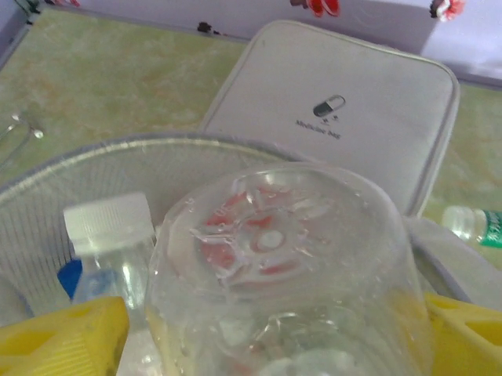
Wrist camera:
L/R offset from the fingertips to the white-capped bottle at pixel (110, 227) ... 6.3 cm left
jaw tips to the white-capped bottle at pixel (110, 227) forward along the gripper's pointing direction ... 4.2 cm
